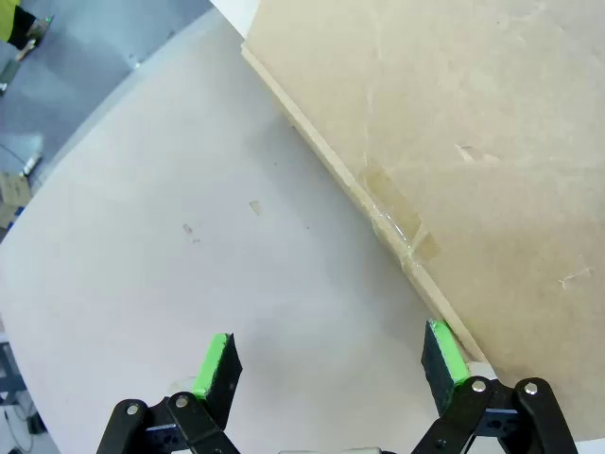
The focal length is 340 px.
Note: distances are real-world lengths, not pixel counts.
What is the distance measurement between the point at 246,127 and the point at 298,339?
16.9 centimetres

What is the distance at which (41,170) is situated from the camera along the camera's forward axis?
1401mm

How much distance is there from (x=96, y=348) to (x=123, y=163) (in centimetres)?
17.7

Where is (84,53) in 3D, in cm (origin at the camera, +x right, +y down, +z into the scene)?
(-112.9, -92.5, 135.2)

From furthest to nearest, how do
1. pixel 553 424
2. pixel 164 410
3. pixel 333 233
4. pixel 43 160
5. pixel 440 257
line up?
pixel 43 160 > pixel 333 233 > pixel 440 257 > pixel 164 410 > pixel 553 424

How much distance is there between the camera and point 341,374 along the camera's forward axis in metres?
0.228

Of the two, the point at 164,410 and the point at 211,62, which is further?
the point at 211,62

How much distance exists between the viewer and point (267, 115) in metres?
0.264

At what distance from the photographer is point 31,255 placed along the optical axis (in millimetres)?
304

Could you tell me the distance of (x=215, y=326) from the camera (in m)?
0.250

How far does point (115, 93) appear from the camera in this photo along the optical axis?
137.8cm

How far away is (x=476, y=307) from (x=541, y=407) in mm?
48

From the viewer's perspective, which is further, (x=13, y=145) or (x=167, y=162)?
(x=13, y=145)

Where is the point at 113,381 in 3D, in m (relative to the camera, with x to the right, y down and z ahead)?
(-0.174, 0.138, 0.263)

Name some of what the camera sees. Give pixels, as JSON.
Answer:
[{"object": "clear tape strip", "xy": [397, 222]}]

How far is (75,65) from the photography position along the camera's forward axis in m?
1.374

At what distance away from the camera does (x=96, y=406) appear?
0.265 m

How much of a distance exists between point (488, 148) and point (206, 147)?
0.229 meters
